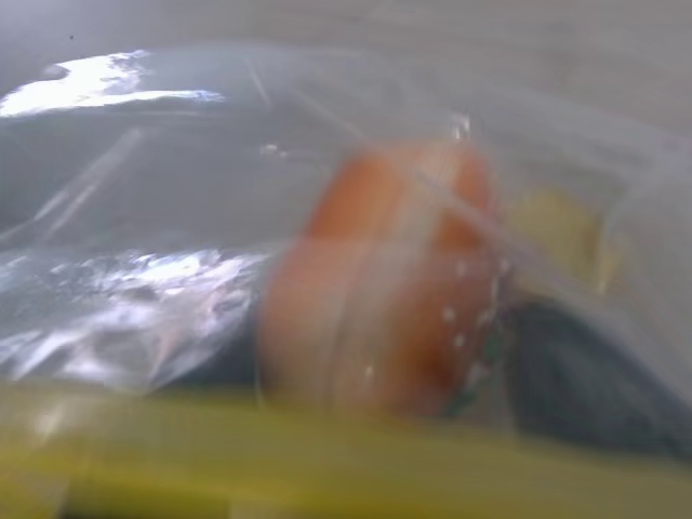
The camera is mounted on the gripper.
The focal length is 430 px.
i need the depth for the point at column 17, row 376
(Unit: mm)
Its depth is about 81 mm.
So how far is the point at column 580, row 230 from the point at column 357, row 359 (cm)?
They're about 6.0 cm apart.
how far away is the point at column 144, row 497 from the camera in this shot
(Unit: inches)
Approximately 1.6 in.
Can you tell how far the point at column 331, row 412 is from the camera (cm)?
Roughly 7.0 cm.
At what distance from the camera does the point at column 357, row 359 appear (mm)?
That's 78 mm.
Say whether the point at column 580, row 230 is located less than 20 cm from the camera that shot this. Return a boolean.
True
